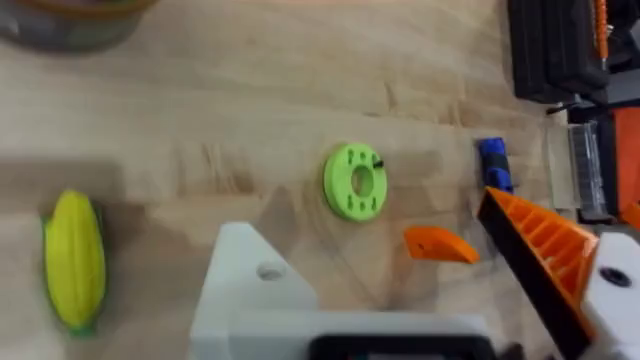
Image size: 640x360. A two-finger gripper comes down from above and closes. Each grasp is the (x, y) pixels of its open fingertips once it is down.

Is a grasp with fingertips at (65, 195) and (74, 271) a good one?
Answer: No

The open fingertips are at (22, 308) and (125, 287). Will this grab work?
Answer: Yes

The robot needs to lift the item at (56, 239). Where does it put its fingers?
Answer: [[24, 270], [119, 254]]

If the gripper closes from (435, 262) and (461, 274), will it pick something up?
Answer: No

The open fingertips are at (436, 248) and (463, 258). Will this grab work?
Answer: Yes

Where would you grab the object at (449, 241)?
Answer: [[451, 226], [451, 269]]

